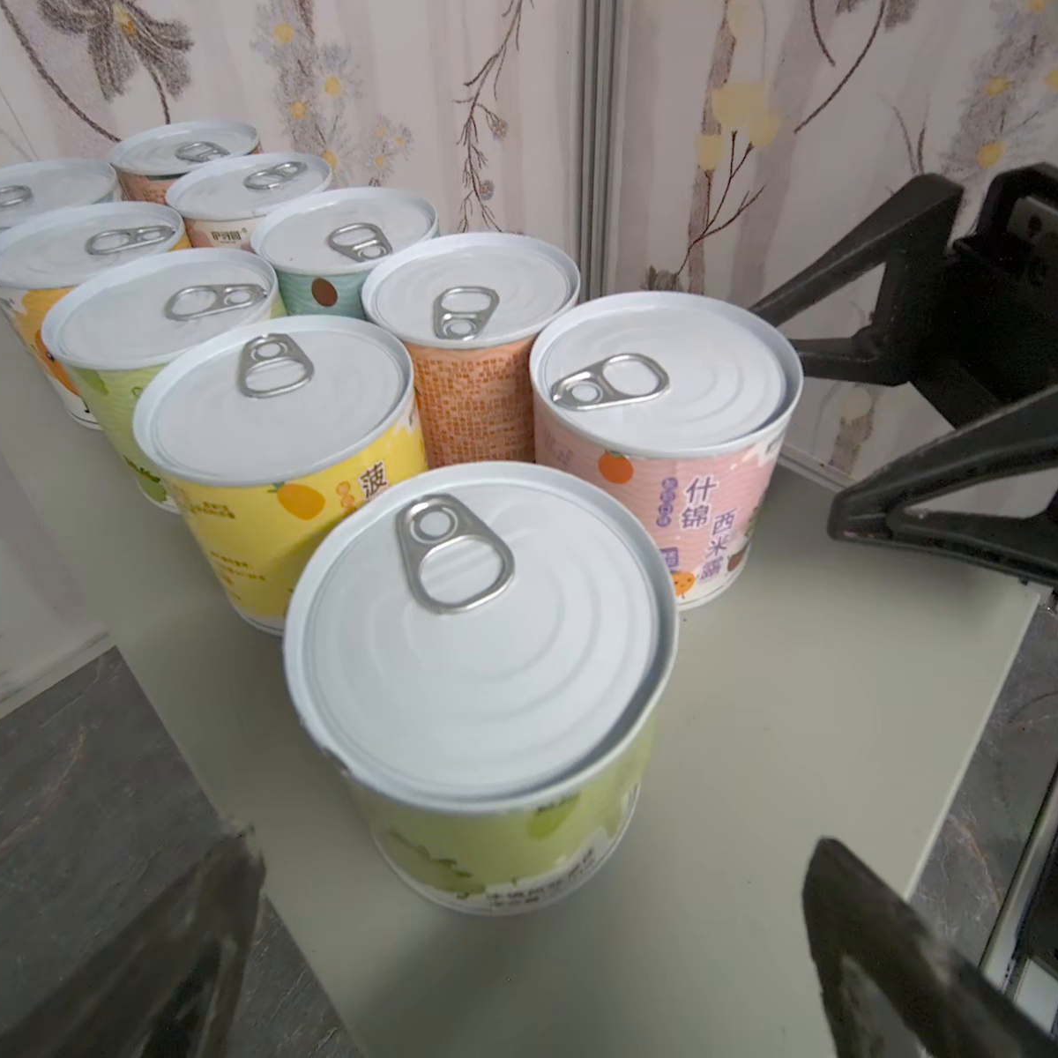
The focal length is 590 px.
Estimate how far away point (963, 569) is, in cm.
19.1
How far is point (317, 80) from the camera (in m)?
0.547
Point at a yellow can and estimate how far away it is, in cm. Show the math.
Pixel: (277, 424)
Endpoints: (186, 521), (412, 385)
Apparent size = √((412 - 186)² + (521 - 385)²) = 264 px
Physical size ≈ 6.8 cm
Distance = focal length · physical size / apparent size = 590 · 6.8 / 264 = 15.2 cm
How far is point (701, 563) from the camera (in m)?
0.171
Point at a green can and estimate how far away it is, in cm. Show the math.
Pixel: (483, 626)
Endpoints: (344, 773), (666, 576)
Apparent size = √((666 - 344)² + (773 - 576)²) = 377 px
Physical size ≈ 6.7 cm
Distance = focal length · physical size / apparent size = 590 · 6.7 / 377 = 10.5 cm
